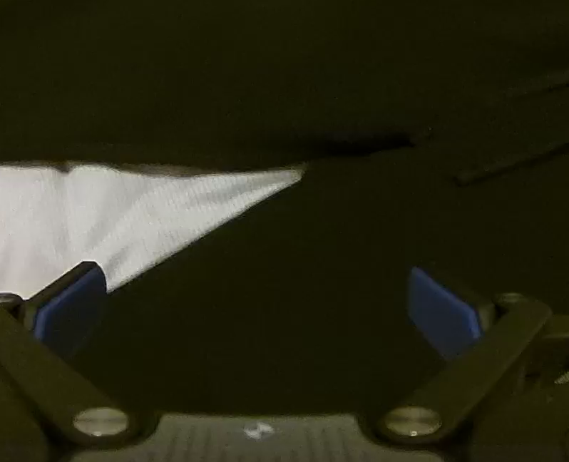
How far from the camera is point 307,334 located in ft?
0.97

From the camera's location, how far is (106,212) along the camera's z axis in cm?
33.7

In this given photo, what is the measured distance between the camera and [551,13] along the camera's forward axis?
35.1cm

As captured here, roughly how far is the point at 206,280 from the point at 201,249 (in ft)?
0.06

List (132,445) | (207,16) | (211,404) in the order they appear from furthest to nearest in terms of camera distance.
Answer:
(207,16) > (211,404) > (132,445)

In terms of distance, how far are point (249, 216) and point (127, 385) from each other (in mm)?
120

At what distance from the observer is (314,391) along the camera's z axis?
287 mm

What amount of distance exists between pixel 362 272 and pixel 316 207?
48 millimetres

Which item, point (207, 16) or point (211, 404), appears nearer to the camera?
point (211, 404)

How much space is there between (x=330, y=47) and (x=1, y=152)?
9.31 inches

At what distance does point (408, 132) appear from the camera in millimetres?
336

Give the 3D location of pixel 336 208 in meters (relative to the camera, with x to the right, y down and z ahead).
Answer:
(0.031, -0.013, 0.318)

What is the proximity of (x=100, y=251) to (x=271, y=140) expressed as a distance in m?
0.13

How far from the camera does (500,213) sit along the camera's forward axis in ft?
1.06

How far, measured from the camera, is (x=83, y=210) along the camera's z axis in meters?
0.34

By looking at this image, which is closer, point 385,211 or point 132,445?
point 132,445

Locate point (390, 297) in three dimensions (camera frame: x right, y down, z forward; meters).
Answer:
(0.061, 0.039, 0.306)

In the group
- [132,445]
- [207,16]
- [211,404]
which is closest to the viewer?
[132,445]

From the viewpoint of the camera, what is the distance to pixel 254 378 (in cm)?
28.7

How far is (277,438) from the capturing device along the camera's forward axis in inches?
2.57

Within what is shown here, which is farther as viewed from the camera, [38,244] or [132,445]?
[38,244]

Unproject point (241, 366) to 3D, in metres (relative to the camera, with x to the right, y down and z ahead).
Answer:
(-0.023, 0.075, 0.288)

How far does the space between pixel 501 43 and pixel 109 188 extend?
0.29 metres
